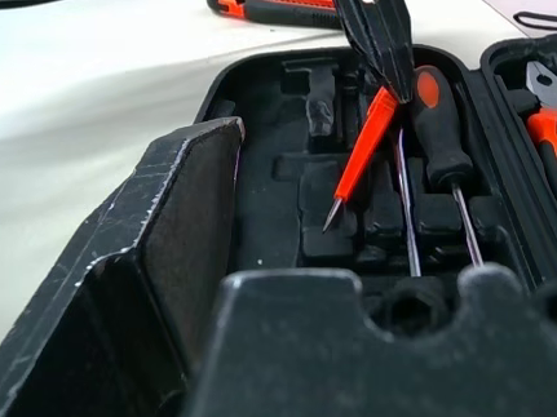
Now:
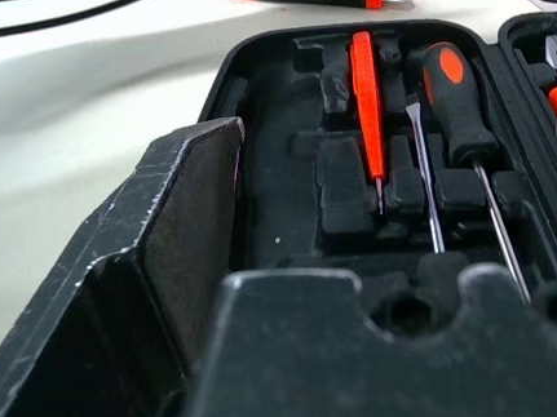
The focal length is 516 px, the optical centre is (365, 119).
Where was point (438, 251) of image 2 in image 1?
[415, 275]
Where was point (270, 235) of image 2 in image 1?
[253, 257]
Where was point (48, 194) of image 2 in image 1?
[34, 214]
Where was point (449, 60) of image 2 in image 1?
[431, 83]
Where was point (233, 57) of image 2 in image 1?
[222, 79]
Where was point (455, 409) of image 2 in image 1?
on the gripper
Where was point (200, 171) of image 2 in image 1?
on the gripper
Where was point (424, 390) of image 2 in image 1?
on the gripper
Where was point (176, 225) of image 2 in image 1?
on the gripper
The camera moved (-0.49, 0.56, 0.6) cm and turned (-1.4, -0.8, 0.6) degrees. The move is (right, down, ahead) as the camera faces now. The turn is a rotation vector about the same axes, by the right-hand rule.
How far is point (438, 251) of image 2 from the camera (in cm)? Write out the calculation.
Match in image 1: (415, 275)
Lens distortion: small
With the camera's turn undone = (415, 275) rotated by (1.4, 0.8, -0.6) degrees = (423, 261)
Shift in x = 423 - 438 = -15 px
Pixels from centre = 423 - 365 = 58 px
Depth = (focal length · move right - pixels from centre · move ahead) / shift = (516 · (-0.49) - 58 · 0.6) / (-15) = (-252.84 - 34.8) / (-15) = -287.64 / (-15) = 19.2 cm
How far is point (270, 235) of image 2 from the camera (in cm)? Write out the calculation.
Match in image 1: (253, 257)
Lens distortion: small
With the camera's turn undone = (253, 257) rotated by (1.4, 0.8, -0.6) degrees = (263, 244)
Shift in y = 244 - 235 = 9 px, too small to triangulate
Depth ≈ 20.4 cm
